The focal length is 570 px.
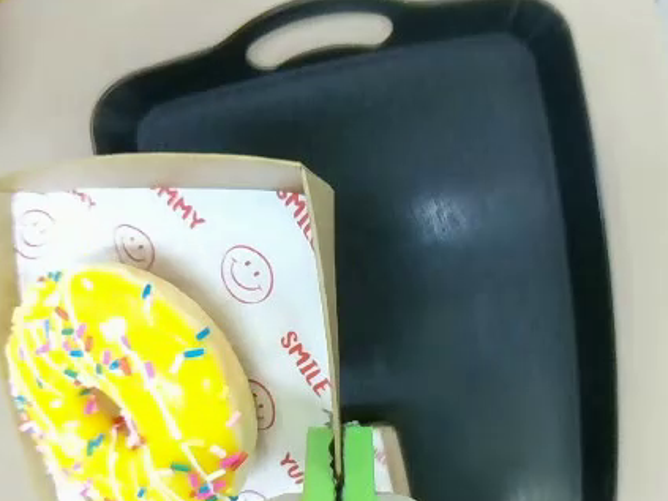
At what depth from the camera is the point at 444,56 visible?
1.069 feet

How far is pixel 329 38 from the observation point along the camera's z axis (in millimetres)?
326

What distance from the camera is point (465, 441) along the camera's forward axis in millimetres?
354

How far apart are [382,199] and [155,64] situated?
0.549 ft

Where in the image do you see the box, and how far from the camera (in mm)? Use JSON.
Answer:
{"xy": [155, 180], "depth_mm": 163}

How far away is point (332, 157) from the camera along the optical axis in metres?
0.34

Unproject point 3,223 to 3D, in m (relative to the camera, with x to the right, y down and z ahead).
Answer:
(-0.120, -0.012, 0.185)

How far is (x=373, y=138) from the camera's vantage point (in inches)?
13.16

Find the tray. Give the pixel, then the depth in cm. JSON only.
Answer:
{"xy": [485, 199], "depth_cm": 33.4}

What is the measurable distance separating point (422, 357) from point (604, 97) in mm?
201

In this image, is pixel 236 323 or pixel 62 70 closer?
pixel 236 323

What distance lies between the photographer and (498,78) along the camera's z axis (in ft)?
1.07

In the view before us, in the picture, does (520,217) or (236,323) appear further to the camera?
(520,217)

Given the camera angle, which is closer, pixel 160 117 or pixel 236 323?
pixel 236 323

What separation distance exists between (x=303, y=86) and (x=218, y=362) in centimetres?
22.4

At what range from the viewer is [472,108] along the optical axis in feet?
1.08

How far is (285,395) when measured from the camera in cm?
16.5

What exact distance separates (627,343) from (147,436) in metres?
0.31

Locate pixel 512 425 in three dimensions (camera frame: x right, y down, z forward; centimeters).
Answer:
(11.8, 11.3, 35.0)
